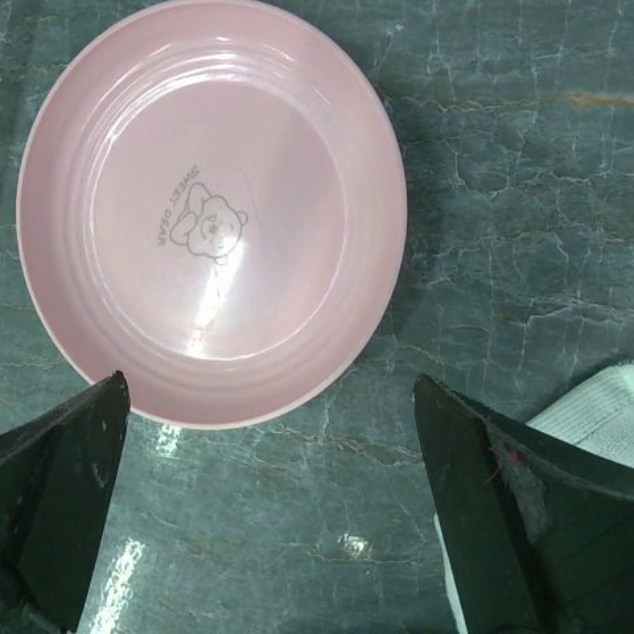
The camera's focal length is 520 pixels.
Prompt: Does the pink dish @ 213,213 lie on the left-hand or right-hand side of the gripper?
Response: Left.

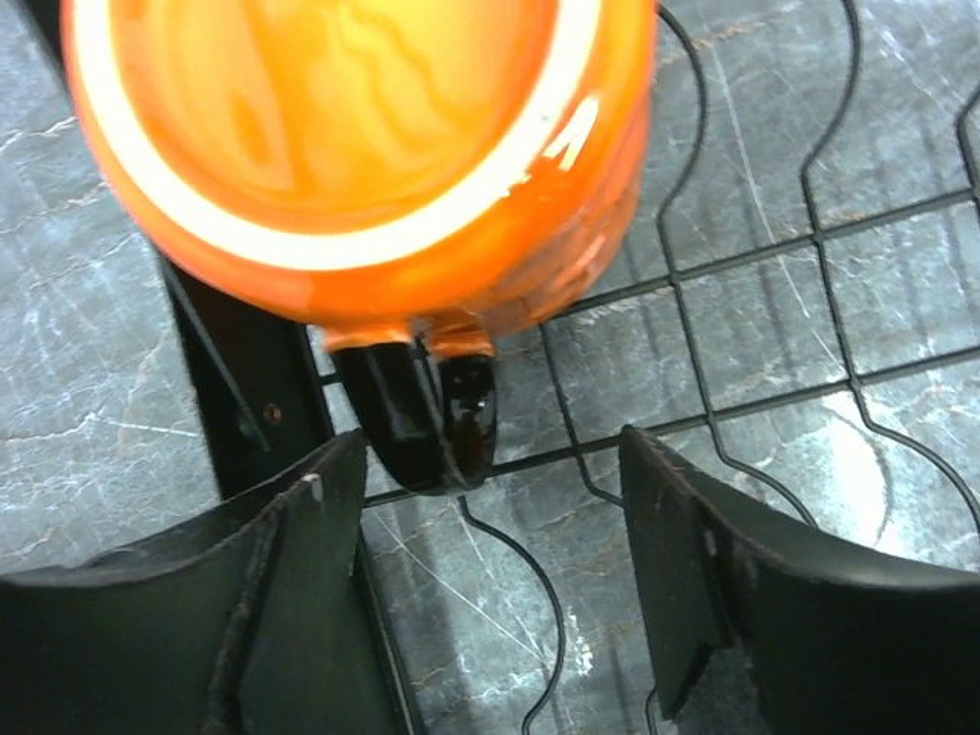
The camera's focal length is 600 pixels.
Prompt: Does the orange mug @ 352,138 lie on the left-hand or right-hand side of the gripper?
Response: Left.

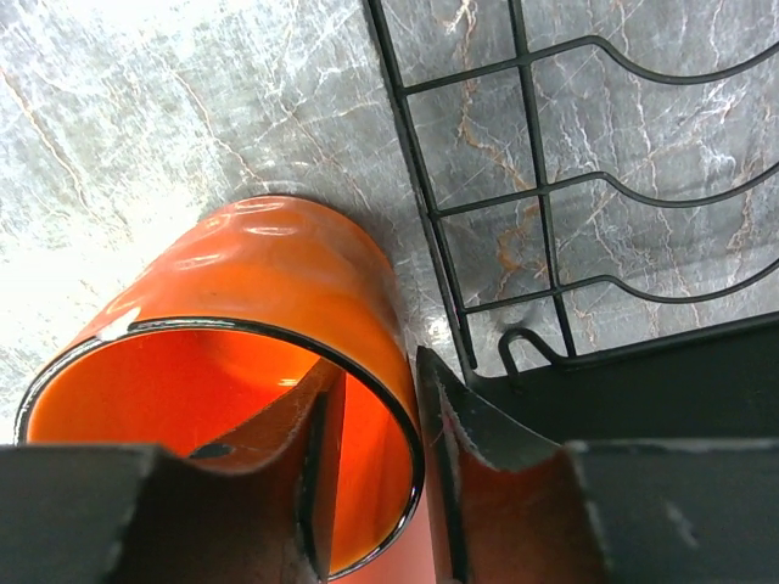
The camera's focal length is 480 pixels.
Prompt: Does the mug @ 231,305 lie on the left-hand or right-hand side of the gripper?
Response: Left.

